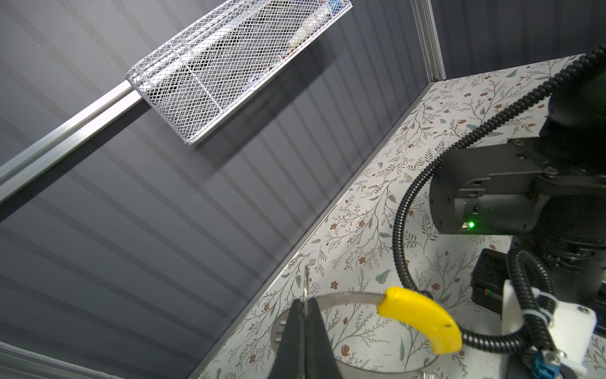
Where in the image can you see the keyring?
[347, 297]

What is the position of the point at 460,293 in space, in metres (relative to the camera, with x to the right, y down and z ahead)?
(0.232, 0.143, 0.313)

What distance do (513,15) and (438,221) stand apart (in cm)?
71.6

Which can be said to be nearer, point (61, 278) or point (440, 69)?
point (61, 278)

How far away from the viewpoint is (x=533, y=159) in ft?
0.527

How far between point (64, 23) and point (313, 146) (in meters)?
0.475

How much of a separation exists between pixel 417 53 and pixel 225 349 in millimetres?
988

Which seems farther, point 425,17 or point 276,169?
point 425,17

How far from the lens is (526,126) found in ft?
1.420

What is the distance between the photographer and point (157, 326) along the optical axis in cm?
45.3

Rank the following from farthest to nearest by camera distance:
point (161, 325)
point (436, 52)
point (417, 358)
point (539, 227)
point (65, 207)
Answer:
point (436, 52), point (161, 325), point (65, 207), point (417, 358), point (539, 227)

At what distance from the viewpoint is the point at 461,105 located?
58.5 centimetres

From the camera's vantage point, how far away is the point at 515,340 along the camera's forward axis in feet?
0.508

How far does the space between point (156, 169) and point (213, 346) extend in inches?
16.82

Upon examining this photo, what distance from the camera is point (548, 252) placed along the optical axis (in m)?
0.177

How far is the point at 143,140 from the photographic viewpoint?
0.380 meters

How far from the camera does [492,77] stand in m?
0.587

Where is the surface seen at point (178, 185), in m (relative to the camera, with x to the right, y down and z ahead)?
(-0.249, -0.008, 0.423)
